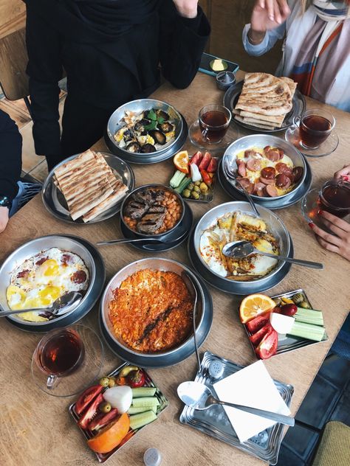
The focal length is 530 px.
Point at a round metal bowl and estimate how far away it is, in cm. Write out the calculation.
Position in the image: (152, 266)
Edges: (151, 363), (153, 257)
Size in the image = sqrt((153 - 151)**2 + (363 - 257)**2) = 106 px
Actual size ~ 18.5 cm
Depth = focal length * actual size / size in the image = 530 * 18.5 / 106 = 92.5 cm
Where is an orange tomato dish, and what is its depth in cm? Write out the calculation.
Position in the image: (151, 310)
Edges: (117, 337), (185, 285)
Size in the image = sqrt((185 - 117)**2 + (337 - 285)**2) = 86 px
Actual size ~ 14.9 cm
Depth = focal length * actual size / size in the image = 530 * 14.9 / 86 = 91.8 cm
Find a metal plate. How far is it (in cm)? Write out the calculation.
Position in the image: (222, 423)
Edges: (196, 380), (277, 453)
Size in the image = sqrt((277 - 196)**2 + (453 - 380)**2) = 109 px
Actual size ~ 16.8 cm
Depth = focal length * actual size / size in the image = 530 * 16.8 / 109 = 81.7 cm
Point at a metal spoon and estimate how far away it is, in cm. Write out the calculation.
Position in the image: (208, 399)
Edges: (177, 390), (294, 422)
Size in the image = sqrt((294 - 177)**2 + (422 - 390)**2) = 121 px
Actual size ~ 19.0 cm
Depth = focal length * actual size / size in the image = 530 * 19.0 / 121 = 83.2 cm
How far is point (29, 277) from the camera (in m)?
0.971
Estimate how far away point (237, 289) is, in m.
0.928
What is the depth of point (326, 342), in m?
0.891
